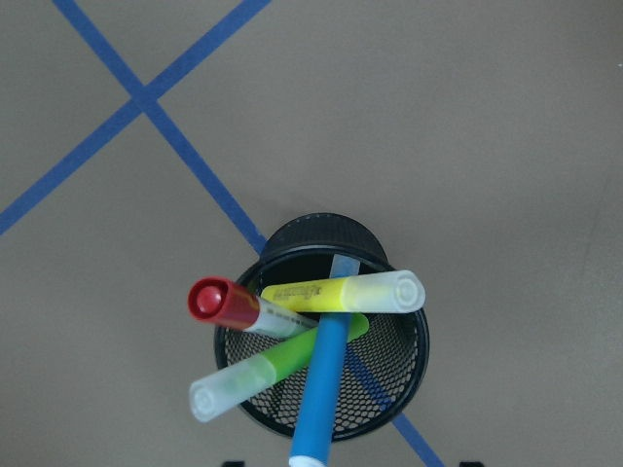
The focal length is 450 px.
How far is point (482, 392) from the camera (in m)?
0.292
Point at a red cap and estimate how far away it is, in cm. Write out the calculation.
Pixel: (221, 302)
Edges: (219, 324), (229, 280)
Size in the image = sqrt((229 - 219)**2 + (324 - 280)**2) = 45 px
Real size ~ 1.5 cm
Depth = focal length * real size / size in the image = 450 * 1.5 / 45 = 15.0 cm
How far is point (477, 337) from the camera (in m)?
0.285
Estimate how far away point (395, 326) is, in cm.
23.3
